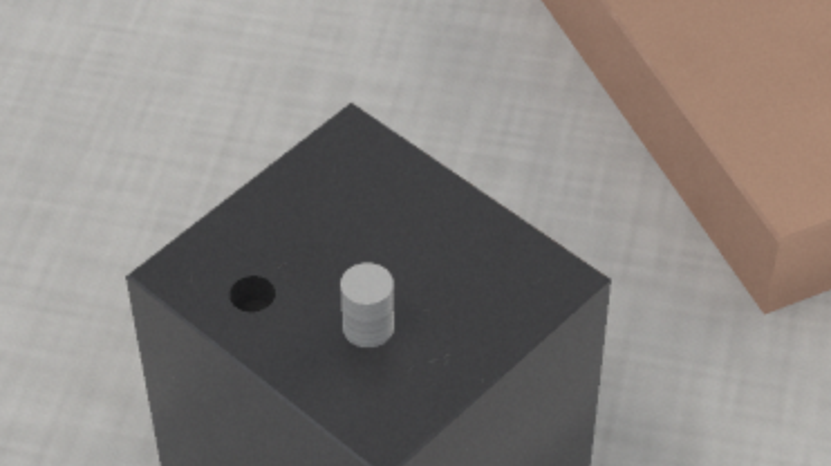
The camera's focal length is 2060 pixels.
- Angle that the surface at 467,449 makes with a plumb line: 0°
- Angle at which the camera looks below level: 50°
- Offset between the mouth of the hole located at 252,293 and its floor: 0.7 cm
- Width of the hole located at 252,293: 0.8 cm
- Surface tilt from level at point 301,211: 0°
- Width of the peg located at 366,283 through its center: 0.9 cm
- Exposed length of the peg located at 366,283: 1.2 cm
